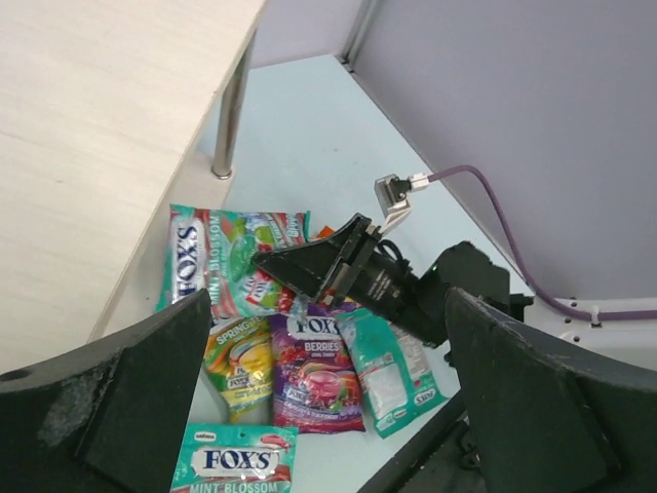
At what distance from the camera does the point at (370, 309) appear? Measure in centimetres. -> About 41 cm.
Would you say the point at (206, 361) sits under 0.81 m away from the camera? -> Yep.
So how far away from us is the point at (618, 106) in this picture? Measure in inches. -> About 24 in.
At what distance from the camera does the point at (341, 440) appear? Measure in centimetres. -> About 52 cm.
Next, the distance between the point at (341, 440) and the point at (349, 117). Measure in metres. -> About 0.61 m.
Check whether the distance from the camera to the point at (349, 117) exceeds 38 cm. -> Yep.
